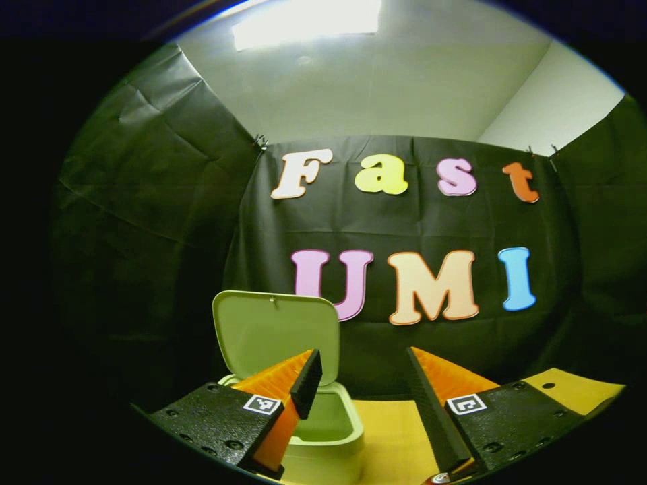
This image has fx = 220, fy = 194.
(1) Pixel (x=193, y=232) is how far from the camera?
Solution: roughly 68.5 cm
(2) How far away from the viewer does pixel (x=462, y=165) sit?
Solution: roughly 74.7 cm
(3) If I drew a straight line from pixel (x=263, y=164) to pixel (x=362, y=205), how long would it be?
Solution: roughly 59.5 cm
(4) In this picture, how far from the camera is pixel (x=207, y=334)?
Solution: roughly 72.8 cm
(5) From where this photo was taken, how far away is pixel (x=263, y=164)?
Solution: roughly 102.8 cm
